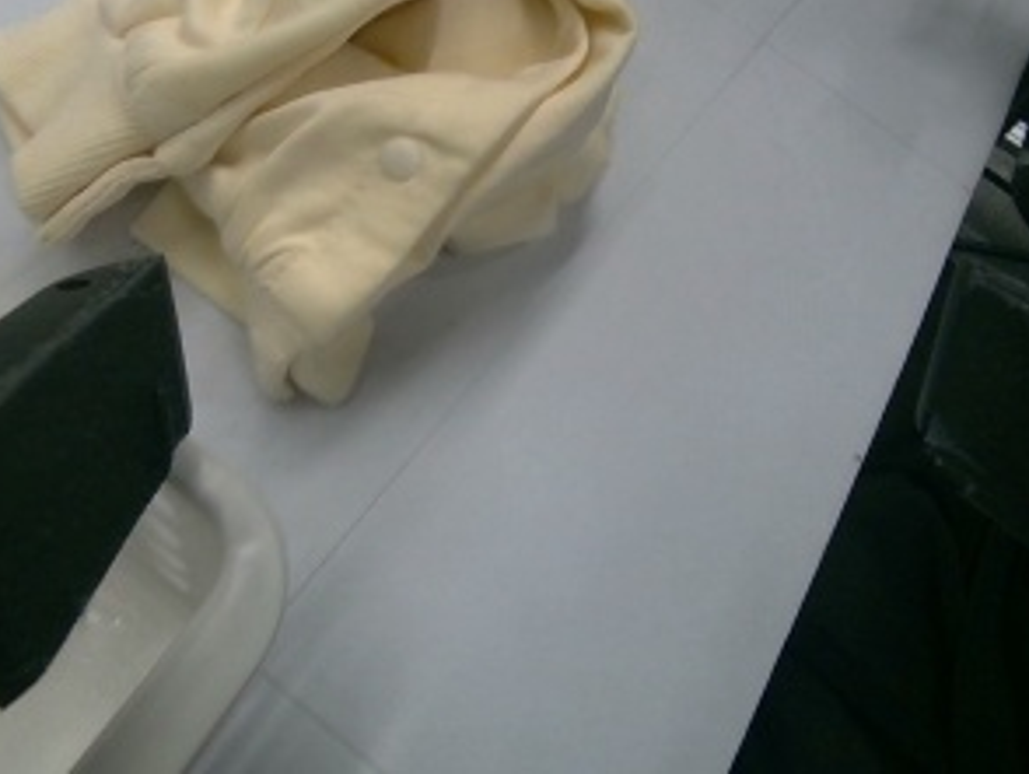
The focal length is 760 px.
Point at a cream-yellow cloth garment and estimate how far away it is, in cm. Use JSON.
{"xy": [323, 152], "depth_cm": 16.8}
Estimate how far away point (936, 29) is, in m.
0.36
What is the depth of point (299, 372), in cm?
18.3
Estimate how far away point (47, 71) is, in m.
0.20
